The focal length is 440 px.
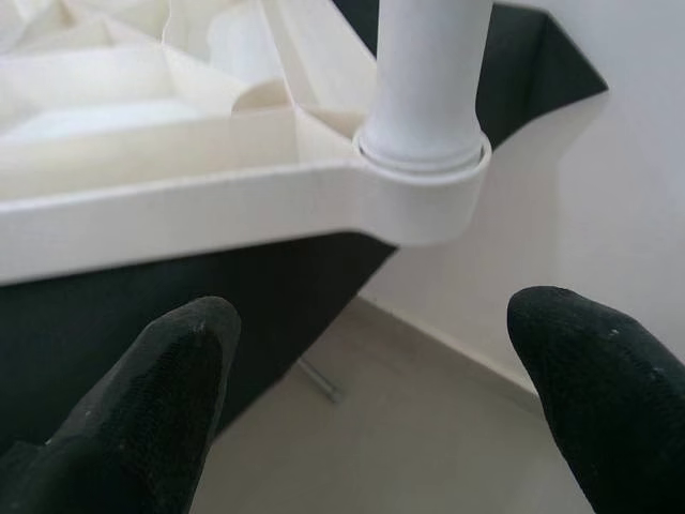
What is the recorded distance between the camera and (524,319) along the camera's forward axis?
95 mm

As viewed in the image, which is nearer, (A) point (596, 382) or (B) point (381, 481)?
(A) point (596, 382)

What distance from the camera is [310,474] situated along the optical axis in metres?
0.81

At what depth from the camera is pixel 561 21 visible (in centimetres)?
49.9

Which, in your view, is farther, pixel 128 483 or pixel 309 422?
pixel 309 422

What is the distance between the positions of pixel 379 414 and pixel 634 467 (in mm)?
849

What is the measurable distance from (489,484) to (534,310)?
2.800 ft

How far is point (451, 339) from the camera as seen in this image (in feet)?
2.99

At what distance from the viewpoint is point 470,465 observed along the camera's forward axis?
82.2 cm

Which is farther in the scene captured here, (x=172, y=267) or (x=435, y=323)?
(x=435, y=323)

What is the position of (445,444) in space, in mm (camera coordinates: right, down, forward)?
(193, 360, 839)

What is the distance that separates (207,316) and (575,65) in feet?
1.74

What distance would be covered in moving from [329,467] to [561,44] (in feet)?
2.50

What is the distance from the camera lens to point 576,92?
0.49 meters

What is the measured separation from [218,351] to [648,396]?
7.2cm

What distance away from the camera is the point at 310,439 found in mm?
839

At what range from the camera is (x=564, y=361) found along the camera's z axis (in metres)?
0.08

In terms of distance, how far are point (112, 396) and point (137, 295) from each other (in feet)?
0.46

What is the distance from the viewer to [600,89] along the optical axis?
0.50 m

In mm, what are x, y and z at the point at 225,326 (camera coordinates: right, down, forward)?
(-24, 14, 89)

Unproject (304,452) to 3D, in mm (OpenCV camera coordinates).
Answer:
(-77, 369, 827)

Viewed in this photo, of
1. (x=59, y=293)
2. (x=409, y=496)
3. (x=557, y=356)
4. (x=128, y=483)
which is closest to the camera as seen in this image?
(x=128, y=483)

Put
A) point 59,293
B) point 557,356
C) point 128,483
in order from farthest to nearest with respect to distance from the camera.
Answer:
point 59,293, point 557,356, point 128,483
